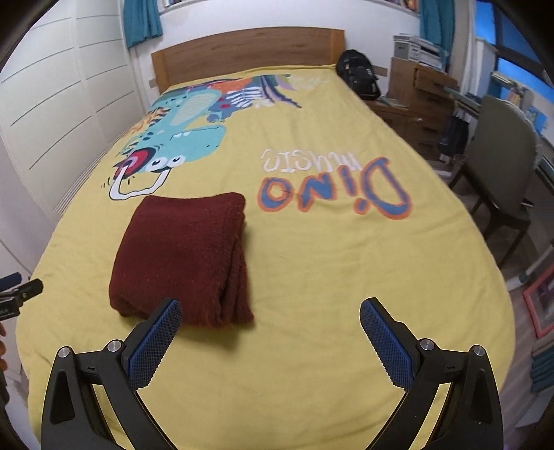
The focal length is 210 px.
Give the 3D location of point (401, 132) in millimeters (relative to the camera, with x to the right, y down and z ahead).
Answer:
(1048, -853, 1373)

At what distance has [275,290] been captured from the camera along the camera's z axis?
332mm

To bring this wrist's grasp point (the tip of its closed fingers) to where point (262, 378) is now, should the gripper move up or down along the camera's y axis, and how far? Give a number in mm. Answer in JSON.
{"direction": "down", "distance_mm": 157}

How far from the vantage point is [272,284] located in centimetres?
33.9

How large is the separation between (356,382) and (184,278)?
11.05 inches

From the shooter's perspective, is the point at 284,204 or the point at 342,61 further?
the point at 342,61

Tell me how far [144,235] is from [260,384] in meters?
0.301

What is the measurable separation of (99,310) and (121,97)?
6.022 feet

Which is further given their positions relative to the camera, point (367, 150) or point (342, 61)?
point (342, 61)

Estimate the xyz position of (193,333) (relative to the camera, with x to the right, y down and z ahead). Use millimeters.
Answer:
(-123, 150, 293)

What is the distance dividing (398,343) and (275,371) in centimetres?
24.0

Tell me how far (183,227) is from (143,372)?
0.927 ft

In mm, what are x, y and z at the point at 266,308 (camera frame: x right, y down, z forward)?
(-10, 109, 314)

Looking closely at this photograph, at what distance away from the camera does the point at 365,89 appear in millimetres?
1215

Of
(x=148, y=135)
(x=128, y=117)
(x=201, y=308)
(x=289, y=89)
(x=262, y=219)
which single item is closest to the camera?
(x=201, y=308)

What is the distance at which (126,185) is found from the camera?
570 mm

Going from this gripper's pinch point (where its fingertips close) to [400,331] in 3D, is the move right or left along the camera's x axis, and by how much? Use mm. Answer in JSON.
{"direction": "right", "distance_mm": 53}

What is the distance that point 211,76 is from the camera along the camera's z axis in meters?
1.337

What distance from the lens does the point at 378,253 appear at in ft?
1.159

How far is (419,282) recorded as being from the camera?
1.014 ft

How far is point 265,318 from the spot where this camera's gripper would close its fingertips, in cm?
19.5

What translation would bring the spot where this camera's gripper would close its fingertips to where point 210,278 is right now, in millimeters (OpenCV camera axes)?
(-80, 15, 127)

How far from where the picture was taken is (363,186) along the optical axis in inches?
18.58

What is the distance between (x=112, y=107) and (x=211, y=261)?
1.806 meters

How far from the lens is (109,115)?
109.7cm

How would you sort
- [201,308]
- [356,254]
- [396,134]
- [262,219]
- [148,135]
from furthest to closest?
[148,135] → [396,134] → [262,219] → [356,254] → [201,308]

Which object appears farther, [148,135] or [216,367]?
[148,135]
